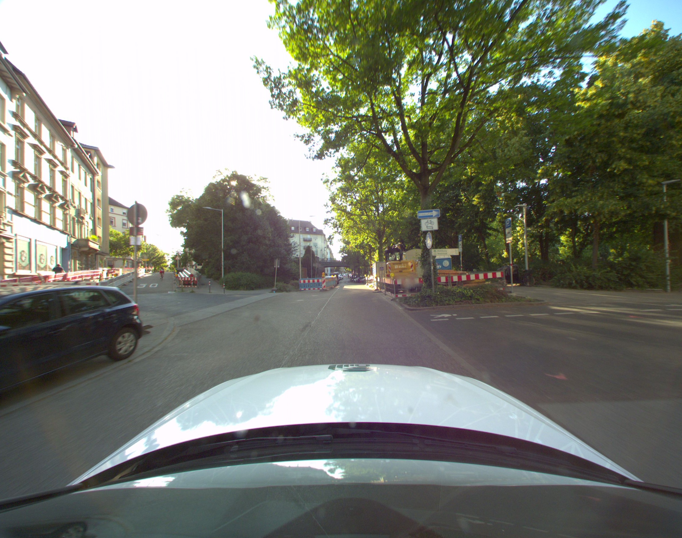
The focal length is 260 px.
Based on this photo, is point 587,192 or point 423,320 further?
point 587,192

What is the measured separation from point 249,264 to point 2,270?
16.2 meters

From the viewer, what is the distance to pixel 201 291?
20.2 meters

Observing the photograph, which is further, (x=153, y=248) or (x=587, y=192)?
(x=153, y=248)

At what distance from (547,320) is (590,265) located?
12713 mm

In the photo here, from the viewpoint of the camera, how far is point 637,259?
12300mm

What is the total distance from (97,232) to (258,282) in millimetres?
34135

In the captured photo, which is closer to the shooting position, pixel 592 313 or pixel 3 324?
pixel 3 324

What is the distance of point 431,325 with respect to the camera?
6641 millimetres

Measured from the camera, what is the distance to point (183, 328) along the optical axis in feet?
24.5

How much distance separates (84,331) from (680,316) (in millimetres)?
12532

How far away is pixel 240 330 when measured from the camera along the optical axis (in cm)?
681

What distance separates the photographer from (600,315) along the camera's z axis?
6.81 m

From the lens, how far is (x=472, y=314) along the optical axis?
7.73 m

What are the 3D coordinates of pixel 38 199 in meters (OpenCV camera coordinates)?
(-27.25, -5.98, 22.62)

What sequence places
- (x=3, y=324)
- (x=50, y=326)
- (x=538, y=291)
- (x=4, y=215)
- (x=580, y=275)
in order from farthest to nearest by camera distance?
(x=4, y=215) → (x=580, y=275) → (x=538, y=291) → (x=50, y=326) → (x=3, y=324)

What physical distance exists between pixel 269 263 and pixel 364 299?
17648 millimetres

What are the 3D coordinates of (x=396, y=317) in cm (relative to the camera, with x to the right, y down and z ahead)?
(153, 150, 776)

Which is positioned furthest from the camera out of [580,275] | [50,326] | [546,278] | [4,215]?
[4,215]

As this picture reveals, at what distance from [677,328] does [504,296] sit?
4.53m

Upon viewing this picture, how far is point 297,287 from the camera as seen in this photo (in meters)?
24.1

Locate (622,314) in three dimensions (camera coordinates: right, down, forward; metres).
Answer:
(7.30, 1.23, 6.73)

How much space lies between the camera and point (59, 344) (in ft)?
12.1
